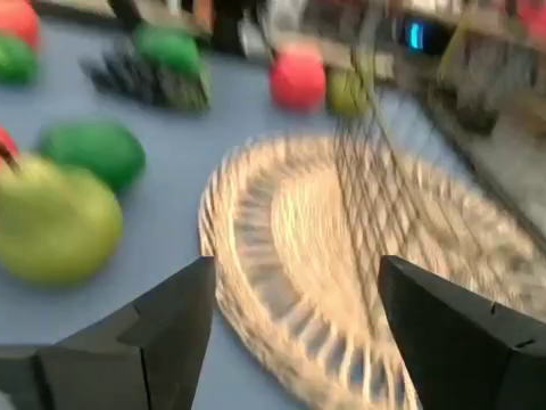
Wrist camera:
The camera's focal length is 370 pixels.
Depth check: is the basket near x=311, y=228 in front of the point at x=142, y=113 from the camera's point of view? yes
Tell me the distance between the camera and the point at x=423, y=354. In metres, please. I'd estimate 0.083 m.
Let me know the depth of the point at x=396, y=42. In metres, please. Looks like 3.559 m.
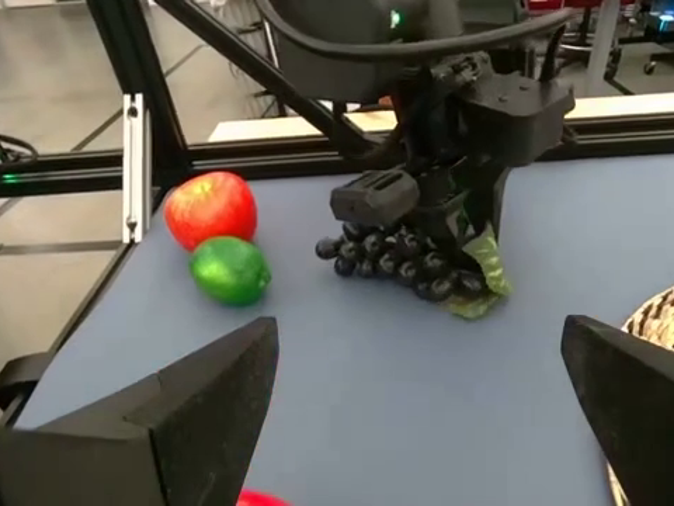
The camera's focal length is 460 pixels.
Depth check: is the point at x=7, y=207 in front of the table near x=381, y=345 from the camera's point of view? no
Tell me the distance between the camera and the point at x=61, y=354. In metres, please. I'd estimate 0.337 m.
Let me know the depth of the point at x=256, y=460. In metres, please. Looks like 0.255 m.
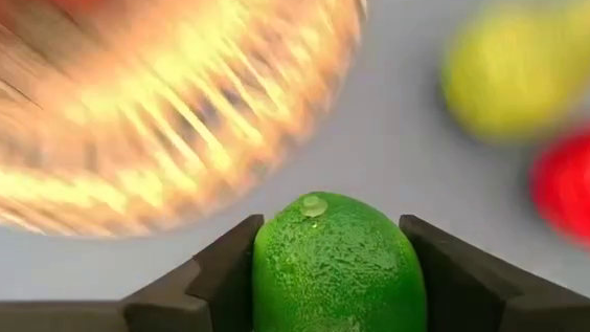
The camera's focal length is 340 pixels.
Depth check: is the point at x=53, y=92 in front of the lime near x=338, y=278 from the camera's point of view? no
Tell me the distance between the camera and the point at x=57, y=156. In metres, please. I'd estimate 0.203 m.
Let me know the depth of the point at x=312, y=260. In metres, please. Looks like 0.077 m.
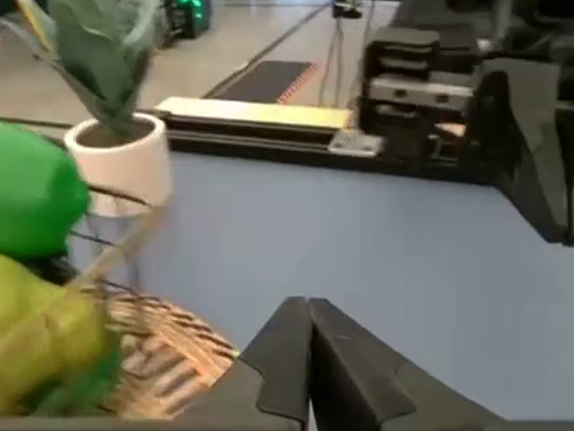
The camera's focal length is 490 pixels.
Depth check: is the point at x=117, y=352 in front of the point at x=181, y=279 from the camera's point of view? yes
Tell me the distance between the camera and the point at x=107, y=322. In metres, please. I'd estimate 0.242 m.
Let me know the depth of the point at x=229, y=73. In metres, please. Looks like 3.591 m.
